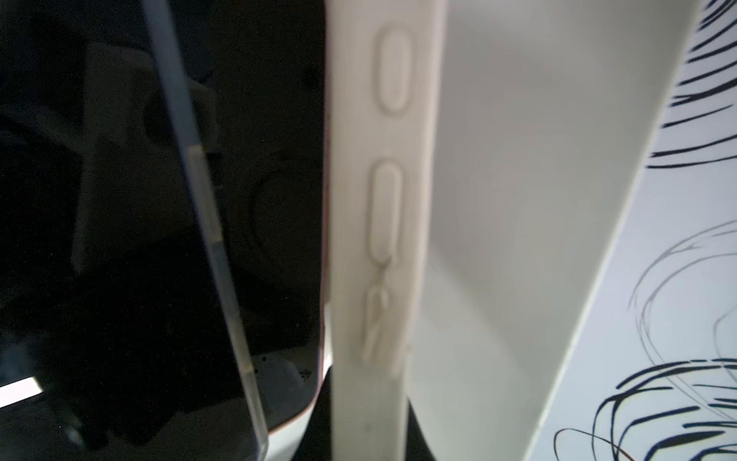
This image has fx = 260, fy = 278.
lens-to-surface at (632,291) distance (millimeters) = 306
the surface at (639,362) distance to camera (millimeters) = 313
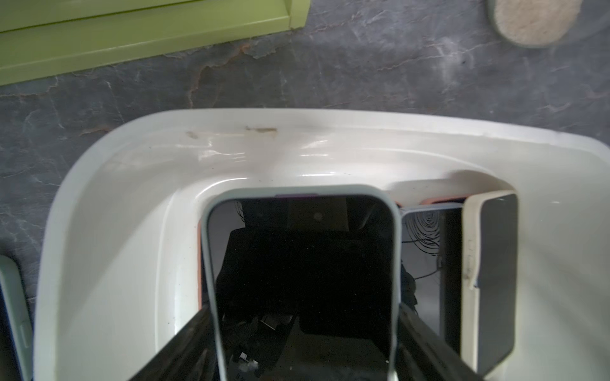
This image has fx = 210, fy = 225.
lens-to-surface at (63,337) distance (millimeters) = 94
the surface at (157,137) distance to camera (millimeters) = 96
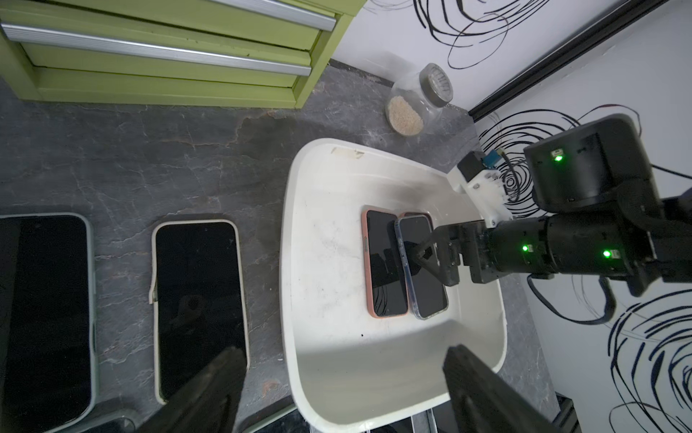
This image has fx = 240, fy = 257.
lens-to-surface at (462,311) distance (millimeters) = 420
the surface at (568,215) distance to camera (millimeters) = 225
